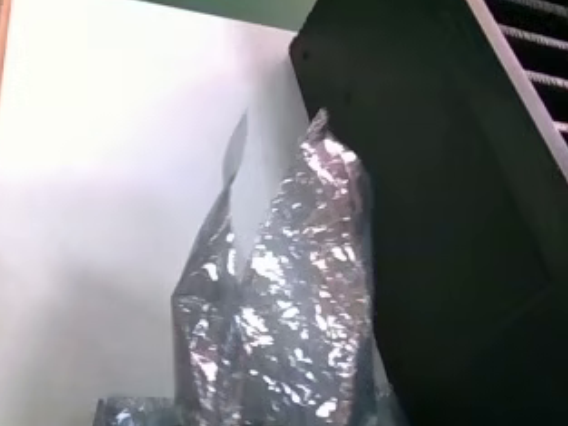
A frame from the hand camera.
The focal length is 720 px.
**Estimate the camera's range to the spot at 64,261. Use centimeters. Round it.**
35 centimeters

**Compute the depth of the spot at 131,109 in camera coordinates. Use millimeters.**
430 millimeters

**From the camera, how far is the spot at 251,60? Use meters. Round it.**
0.51 meters

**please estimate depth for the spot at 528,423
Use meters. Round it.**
0.31 meters

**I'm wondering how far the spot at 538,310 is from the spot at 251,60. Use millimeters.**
285 millimeters

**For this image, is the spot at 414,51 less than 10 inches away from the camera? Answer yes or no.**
No

